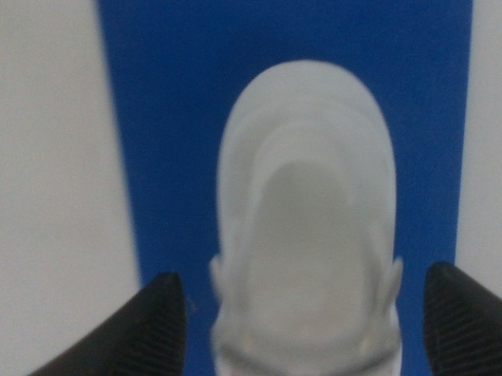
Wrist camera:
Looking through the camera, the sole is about 0.16 m away.
